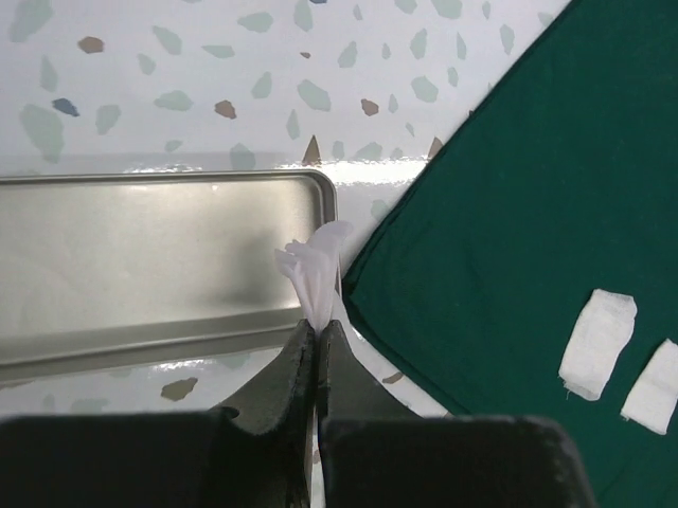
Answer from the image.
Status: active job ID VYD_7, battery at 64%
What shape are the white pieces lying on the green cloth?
They are roughly rectangular.
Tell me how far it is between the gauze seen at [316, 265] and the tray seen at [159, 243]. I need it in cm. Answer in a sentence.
Taking depth into account, the gauze seen at [316, 265] and the tray seen at [159, 243] are 11.1 cm apart.
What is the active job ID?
The active job ID is VYD_7.
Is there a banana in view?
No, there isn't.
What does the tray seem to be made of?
Shiny, silvery metal
